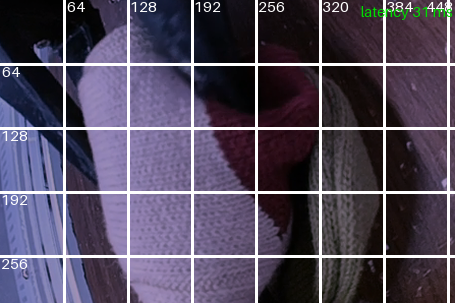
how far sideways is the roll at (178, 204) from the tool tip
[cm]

Left 0.6 centimetres

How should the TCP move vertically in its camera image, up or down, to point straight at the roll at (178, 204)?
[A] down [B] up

B

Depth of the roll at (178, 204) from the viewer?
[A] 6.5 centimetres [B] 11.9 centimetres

A

